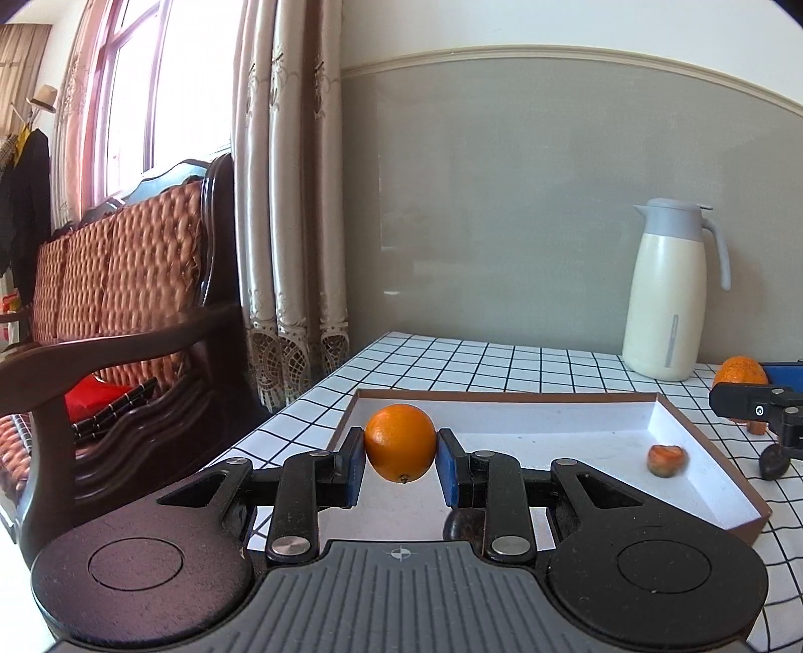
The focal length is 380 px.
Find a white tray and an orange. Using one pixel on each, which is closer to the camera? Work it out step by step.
White tray: at (609, 431), depth ≈ 35.6 cm
Orange: at (400, 434), depth ≈ 13.7 cm
Compare the depths: 13.7 < 35.6
Closer to the camera: orange
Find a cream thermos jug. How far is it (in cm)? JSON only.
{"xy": [667, 291], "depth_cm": 43.9}
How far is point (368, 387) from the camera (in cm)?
49.5
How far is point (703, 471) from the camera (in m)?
0.24
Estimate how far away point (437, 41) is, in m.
0.56
